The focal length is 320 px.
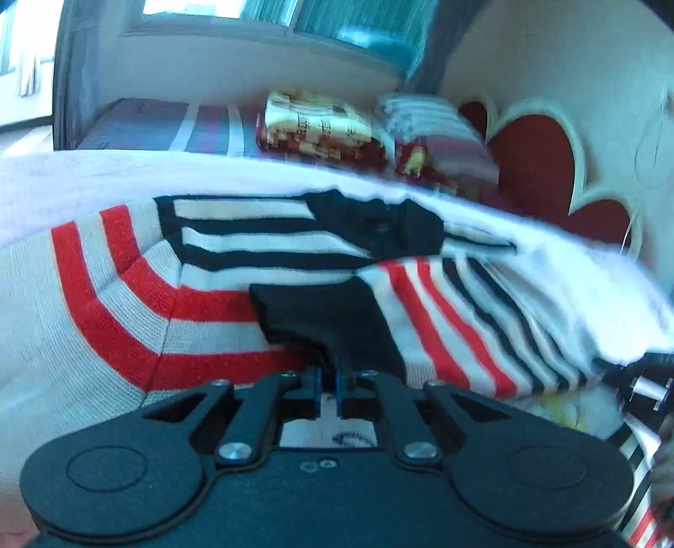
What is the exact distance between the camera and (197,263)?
175mm

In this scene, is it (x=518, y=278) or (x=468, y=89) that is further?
(x=468, y=89)

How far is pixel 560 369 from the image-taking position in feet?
0.69

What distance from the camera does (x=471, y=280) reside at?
259 mm

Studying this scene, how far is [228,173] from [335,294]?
0.17 m

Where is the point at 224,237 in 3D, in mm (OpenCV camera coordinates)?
(-69, -33, 200)

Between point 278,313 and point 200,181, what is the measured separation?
0.544ft

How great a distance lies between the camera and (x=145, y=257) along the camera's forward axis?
0.531 ft

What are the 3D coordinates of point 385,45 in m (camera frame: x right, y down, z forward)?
(0.379, -1.582, 1.585)

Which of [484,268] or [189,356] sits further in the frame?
[484,268]

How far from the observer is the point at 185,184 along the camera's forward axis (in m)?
0.24

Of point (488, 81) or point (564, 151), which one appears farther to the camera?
point (488, 81)

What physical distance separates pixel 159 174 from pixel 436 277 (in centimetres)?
25.8

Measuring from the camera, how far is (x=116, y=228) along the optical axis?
170 mm

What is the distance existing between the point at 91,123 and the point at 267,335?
1658 millimetres

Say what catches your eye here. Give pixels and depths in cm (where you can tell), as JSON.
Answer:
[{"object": "white bed sheet", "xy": [63, 181]}, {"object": "small knitted sweater", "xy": [127, 304], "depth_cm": 13.8}]

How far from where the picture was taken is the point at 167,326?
13.9cm

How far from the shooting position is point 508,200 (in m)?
1.37
